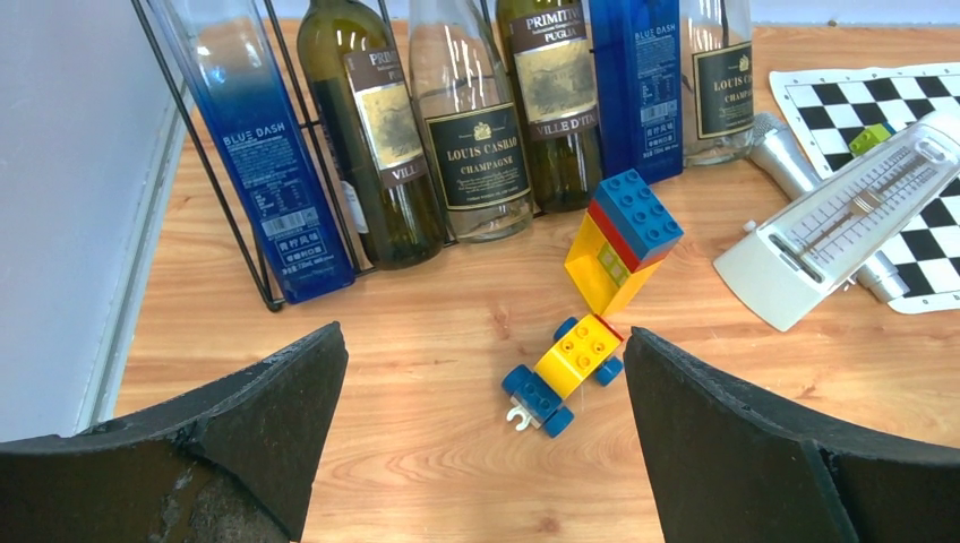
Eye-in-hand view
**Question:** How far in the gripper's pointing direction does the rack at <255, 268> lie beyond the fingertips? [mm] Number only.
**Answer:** 188

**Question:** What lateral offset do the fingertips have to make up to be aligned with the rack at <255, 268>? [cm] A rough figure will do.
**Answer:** 20 left

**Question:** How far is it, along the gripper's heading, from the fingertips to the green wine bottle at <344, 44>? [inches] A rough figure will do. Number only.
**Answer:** 11

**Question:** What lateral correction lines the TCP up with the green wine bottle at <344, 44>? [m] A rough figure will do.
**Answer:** 0.11 left

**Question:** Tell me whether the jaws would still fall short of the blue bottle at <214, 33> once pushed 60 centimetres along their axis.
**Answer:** Nope.

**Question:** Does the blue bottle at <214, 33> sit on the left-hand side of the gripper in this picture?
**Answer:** Yep.

